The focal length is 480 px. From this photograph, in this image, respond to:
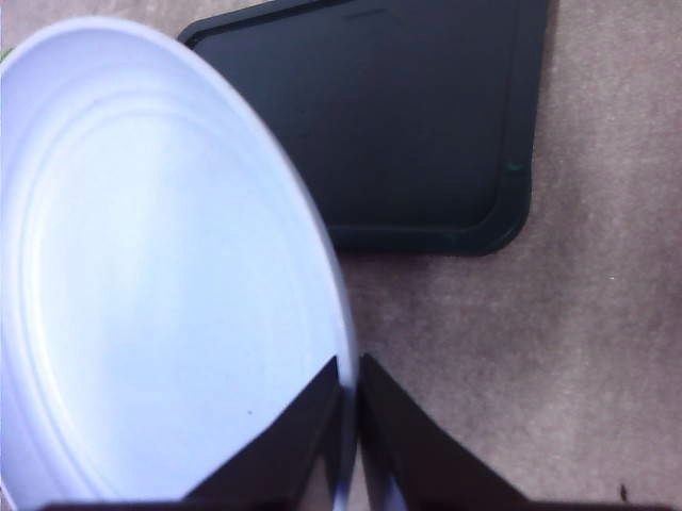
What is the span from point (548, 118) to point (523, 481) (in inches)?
5.93

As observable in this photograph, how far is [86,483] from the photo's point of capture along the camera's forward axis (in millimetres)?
192

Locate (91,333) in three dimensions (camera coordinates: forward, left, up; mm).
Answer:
(192, 103, -32)

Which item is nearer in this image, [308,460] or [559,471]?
[308,460]

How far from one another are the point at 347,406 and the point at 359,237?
141mm

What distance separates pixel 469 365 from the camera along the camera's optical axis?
0.206m

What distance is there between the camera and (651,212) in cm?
18.4

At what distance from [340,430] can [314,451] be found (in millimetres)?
23

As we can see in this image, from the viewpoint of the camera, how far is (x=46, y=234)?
7.71 inches

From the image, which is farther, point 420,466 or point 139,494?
point 139,494

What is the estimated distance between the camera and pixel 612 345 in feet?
0.593

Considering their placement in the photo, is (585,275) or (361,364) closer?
(361,364)

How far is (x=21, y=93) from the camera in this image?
0.529 feet

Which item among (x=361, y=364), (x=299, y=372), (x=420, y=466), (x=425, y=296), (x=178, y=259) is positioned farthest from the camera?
(x=425, y=296)

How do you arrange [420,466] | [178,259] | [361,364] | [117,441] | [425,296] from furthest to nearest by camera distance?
[425,296], [117,441], [178,259], [361,364], [420,466]

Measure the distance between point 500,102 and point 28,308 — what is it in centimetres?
22.5

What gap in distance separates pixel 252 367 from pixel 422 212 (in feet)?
0.377

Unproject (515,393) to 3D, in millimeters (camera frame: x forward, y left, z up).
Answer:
(194, -66, -56)

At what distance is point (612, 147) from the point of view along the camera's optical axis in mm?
197

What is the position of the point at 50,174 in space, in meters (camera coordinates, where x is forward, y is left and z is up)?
(0.184, 0.114, 0.031)

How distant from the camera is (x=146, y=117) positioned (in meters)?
0.154

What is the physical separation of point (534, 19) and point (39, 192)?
222 millimetres

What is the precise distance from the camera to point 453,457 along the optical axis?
0.250ft
